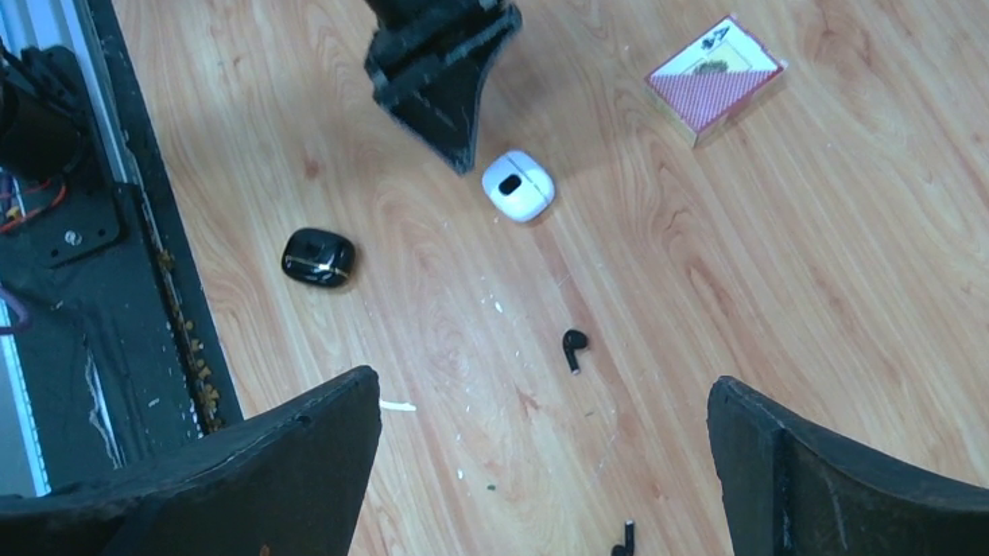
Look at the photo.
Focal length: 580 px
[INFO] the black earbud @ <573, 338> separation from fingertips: 0.28 metres
